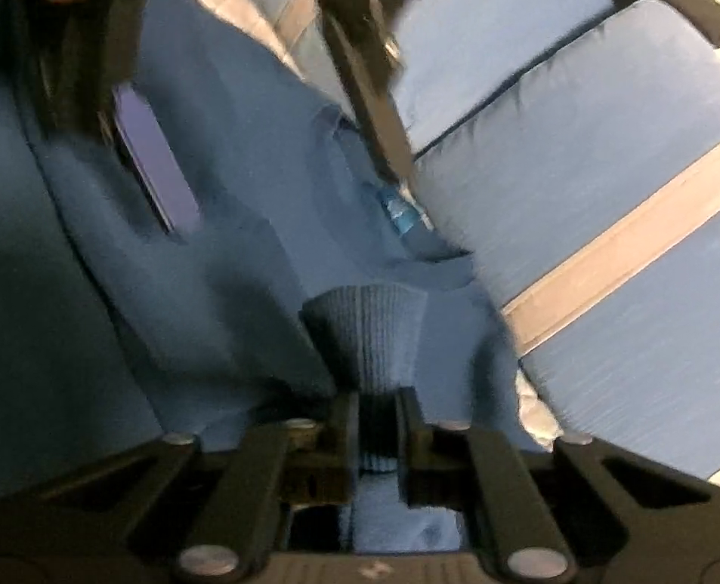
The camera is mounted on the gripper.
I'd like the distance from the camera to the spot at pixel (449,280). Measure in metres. 0.41 m, roughly.
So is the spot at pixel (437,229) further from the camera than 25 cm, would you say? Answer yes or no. Yes.
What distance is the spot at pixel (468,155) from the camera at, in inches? 19 in from the camera.
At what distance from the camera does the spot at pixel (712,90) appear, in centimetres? I'd estimate 40 cm.
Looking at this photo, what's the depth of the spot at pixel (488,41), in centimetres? Close to 47 cm.
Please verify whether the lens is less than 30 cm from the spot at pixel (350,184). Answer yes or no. No.
